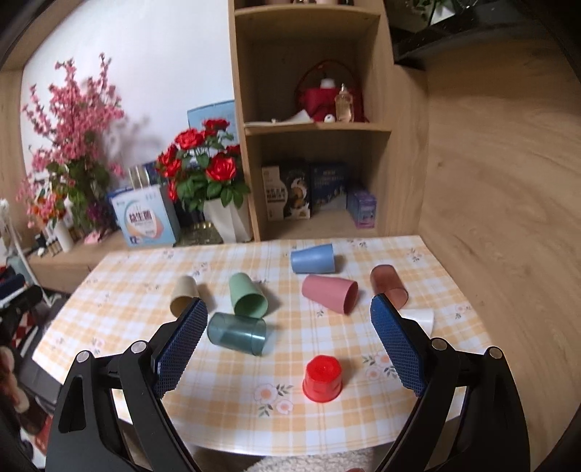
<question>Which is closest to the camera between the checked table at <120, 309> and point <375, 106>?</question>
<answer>the checked table at <120, 309></answer>
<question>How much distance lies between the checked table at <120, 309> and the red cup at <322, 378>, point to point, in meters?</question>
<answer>0.551 m</answer>
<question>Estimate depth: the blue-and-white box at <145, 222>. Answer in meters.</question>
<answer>0.780 m</answer>
